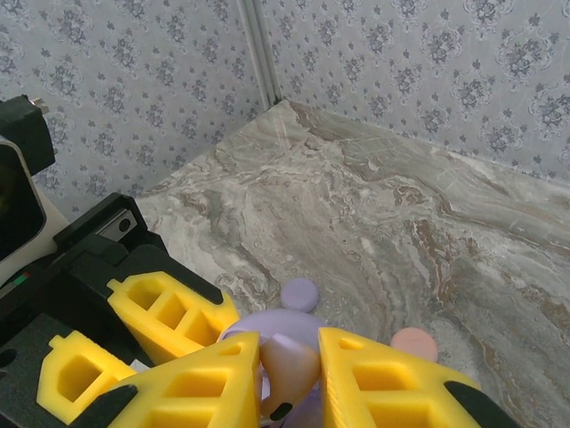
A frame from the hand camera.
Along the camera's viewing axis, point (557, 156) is 20 inches out.
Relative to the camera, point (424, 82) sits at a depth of 23 inches.
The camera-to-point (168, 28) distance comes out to 26 inches.
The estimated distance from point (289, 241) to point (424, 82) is 14 inches.
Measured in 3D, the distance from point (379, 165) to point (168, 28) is 19 inches.
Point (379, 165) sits 24 inches from the camera.
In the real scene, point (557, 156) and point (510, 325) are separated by 11 inches, point to point.
